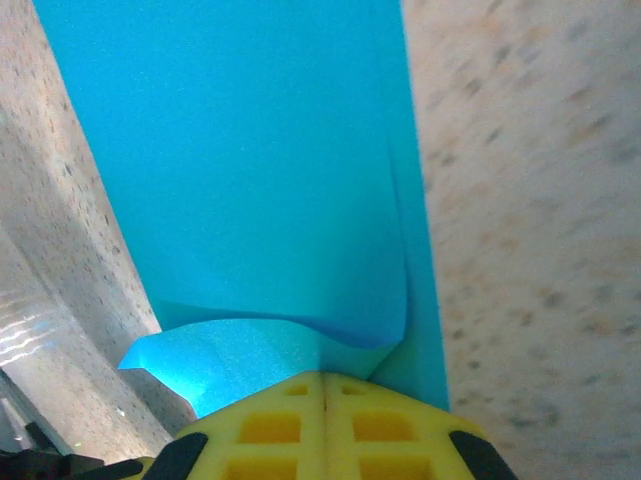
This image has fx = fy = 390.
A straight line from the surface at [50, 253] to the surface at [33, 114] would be 0.080 m long.
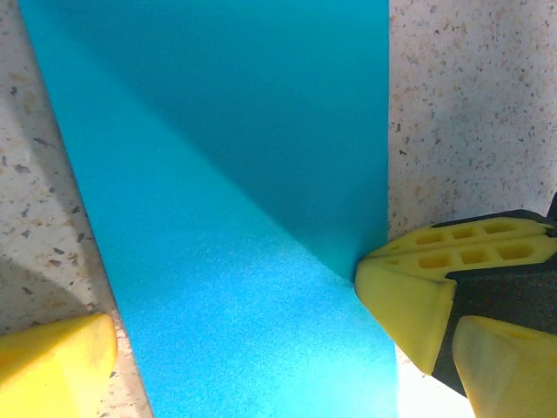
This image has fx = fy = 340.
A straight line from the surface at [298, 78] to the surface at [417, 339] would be 0.091 m long.
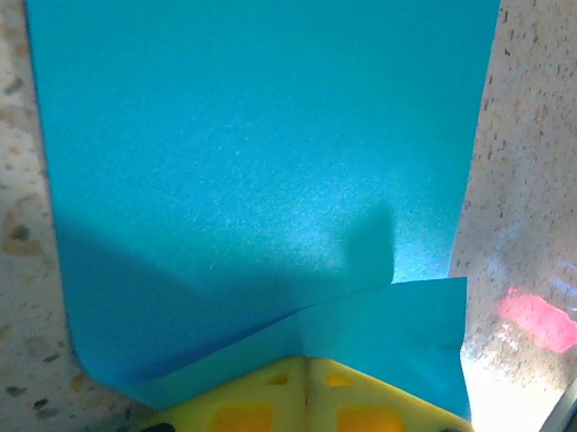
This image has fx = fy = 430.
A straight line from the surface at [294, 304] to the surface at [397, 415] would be 0.032 m long.
